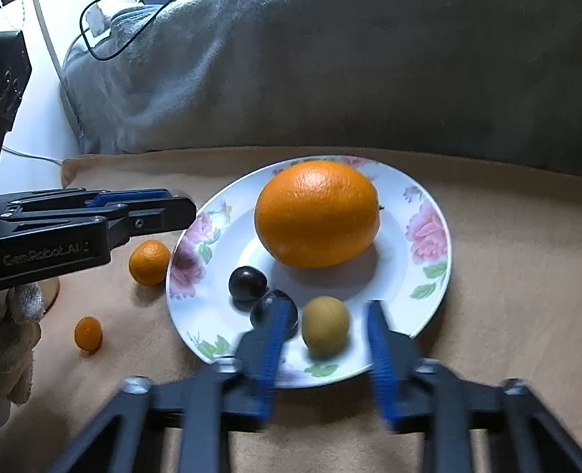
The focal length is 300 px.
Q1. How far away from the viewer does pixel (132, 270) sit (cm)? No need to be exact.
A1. Maybe 21 centimetres.

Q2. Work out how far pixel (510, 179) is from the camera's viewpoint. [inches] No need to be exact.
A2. Approximately 8 inches.

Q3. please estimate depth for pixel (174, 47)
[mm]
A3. About 247 millimetres.

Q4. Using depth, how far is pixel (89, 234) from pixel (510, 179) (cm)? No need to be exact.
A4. About 27 centimetres, straight-line.

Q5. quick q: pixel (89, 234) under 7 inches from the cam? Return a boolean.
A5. true

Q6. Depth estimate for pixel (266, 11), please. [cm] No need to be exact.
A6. Close to 19 centimetres.

